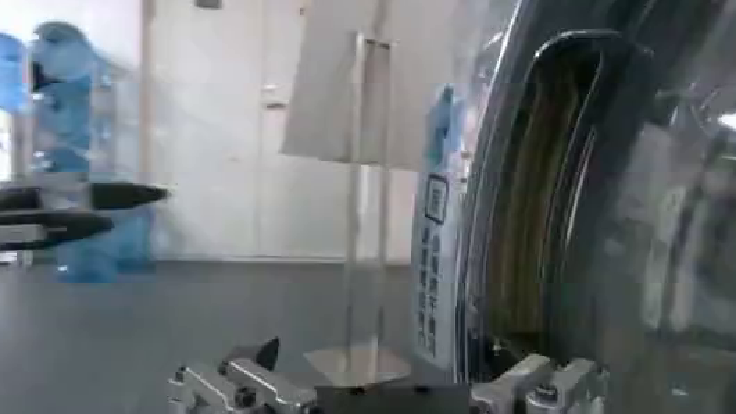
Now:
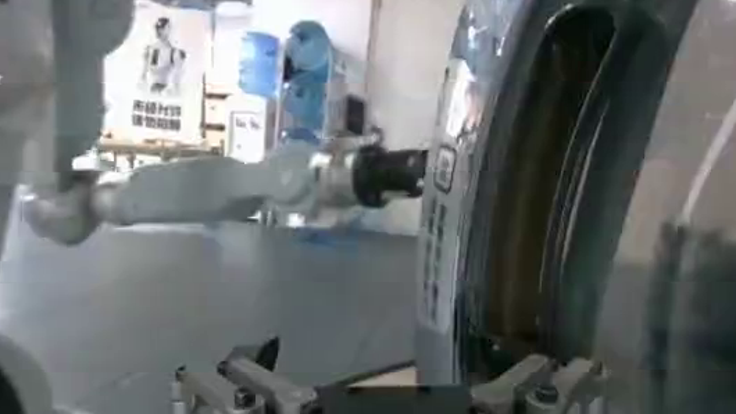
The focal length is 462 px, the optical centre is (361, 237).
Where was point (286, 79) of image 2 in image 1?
[36, 90]
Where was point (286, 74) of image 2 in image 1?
[36, 83]
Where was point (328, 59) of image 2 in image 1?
[91, 68]
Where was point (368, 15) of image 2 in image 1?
[138, 23]
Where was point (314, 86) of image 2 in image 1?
[76, 99]
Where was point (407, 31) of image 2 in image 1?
[185, 43]
